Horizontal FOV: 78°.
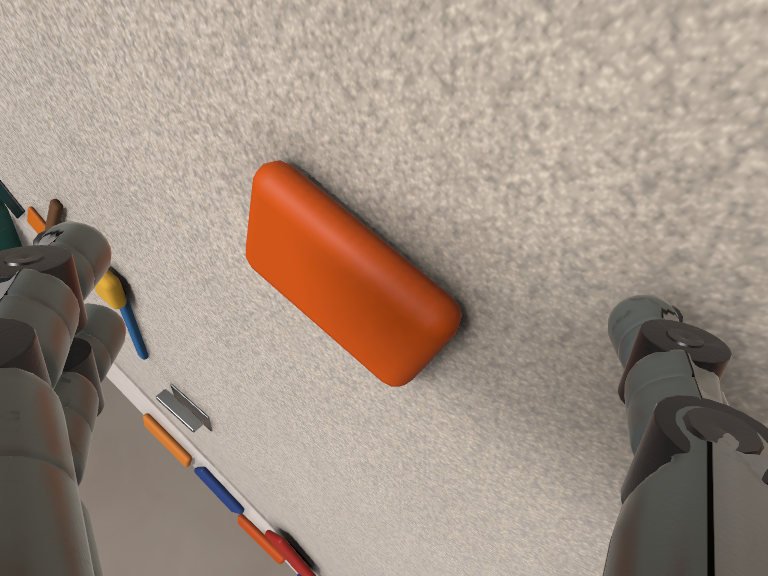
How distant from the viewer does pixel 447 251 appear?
20.0 centimetres

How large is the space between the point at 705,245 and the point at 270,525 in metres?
0.90

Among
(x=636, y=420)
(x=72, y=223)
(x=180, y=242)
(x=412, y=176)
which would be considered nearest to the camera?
(x=636, y=420)

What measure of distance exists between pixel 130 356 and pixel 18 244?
243mm

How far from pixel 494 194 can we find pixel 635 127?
5.1cm

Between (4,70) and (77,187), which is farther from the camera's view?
(77,187)

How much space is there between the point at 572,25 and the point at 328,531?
65.1 centimetres

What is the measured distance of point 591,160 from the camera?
14.2cm

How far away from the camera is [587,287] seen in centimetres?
16.9

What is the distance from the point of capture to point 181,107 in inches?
10.05

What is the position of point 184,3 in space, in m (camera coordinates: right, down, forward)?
(-0.088, -0.125, 0.207)

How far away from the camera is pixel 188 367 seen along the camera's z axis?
1.856ft

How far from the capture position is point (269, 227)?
227 mm

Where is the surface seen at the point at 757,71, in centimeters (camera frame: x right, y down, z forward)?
(8.6, -5.0, 10.8)

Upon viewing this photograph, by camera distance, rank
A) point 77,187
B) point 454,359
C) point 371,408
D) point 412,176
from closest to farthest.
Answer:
point 412,176, point 454,359, point 371,408, point 77,187

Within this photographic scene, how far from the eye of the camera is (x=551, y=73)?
135 mm

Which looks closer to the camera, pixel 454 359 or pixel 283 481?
pixel 454 359

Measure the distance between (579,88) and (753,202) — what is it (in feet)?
0.18

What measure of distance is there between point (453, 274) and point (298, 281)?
0.08 meters

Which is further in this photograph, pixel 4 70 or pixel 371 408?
pixel 4 70

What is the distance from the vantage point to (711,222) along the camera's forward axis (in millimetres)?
132

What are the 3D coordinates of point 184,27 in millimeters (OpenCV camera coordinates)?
(-92, -120, 216)

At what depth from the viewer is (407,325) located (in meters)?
0.21
